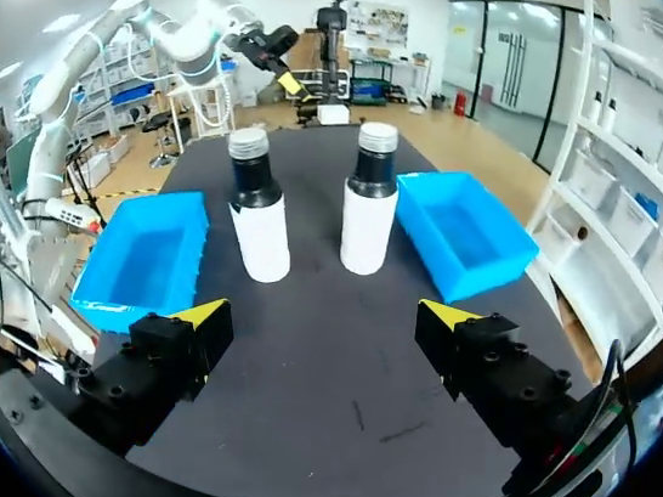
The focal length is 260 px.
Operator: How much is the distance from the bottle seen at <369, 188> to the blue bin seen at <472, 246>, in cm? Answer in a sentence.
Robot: I'd say 25.0 centimeters.
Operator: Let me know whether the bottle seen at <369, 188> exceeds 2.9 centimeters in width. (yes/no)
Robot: Yes
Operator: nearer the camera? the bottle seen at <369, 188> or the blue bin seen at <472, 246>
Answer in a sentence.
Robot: The nearer one is the bottle.
